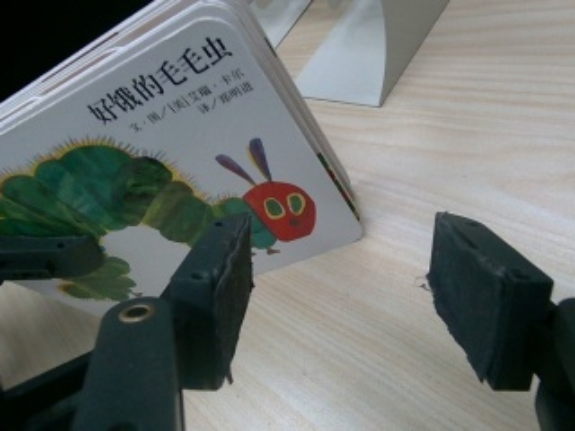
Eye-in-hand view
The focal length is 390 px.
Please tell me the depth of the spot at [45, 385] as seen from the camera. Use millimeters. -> Depth: 64 mm.
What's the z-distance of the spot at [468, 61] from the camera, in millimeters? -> Maybe 224 mm.
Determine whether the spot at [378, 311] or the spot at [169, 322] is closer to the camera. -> Closer: the spot at [169, 322]
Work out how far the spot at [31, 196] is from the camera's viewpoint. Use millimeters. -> That's 165 mm.
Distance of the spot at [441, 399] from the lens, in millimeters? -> That's 146 mm.
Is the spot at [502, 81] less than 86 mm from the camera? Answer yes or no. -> no
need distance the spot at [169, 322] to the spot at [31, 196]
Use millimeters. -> Around 132 mm.
